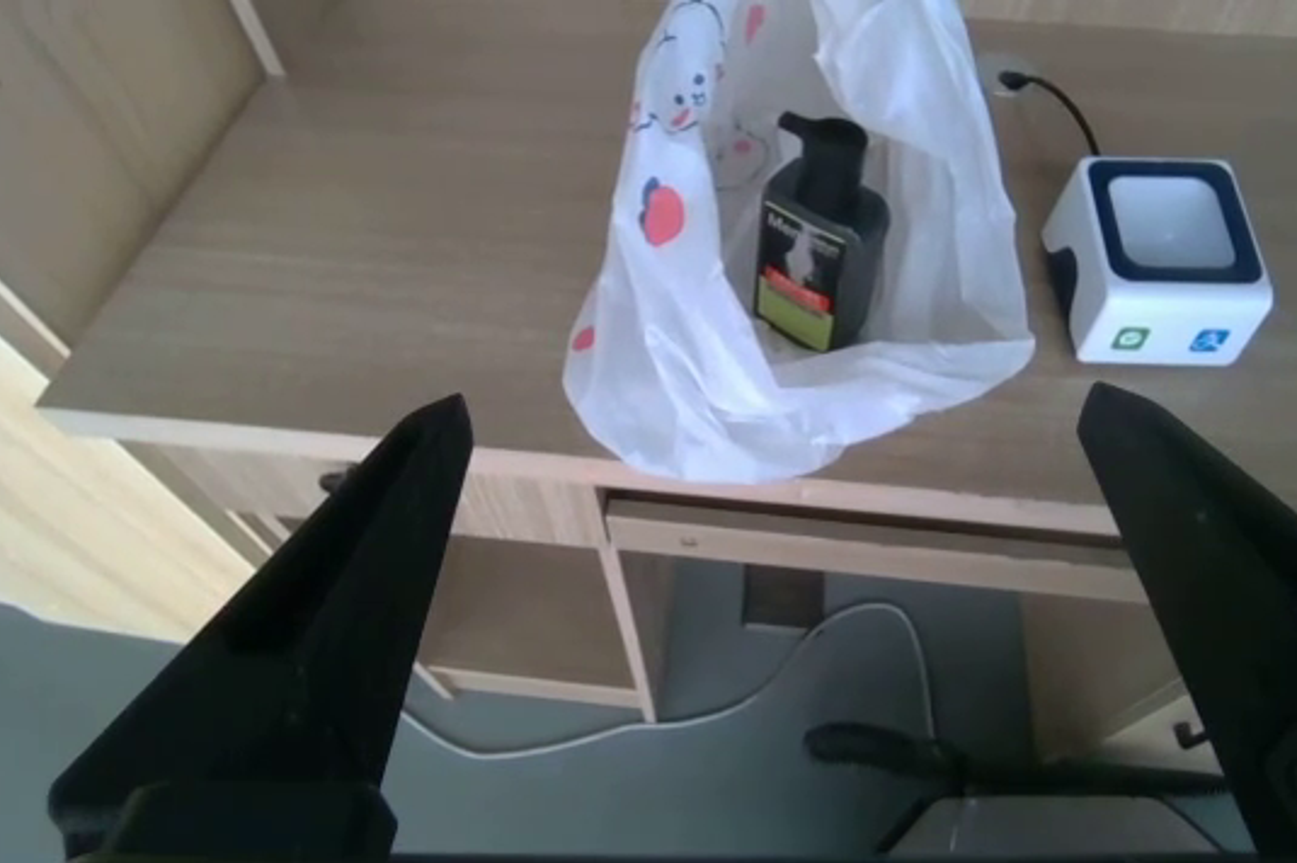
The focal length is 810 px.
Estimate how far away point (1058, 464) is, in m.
0.447
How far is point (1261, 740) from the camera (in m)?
0.088
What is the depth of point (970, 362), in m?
0.402
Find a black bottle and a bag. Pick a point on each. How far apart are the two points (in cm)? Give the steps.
Black bottle: pixel (825, 214), depth ≈ 40.6 cm
Bag: pixel (711, 403), depth ≈ 37.2 cm
Difference across the image ≈ 11.4 cm
Depth difference = 40.6 - 37.2 = 3.4 cm
Distance = √(difference across the image² + depth difference²) = √(11.4² + 3.4²) = 11.9 cm
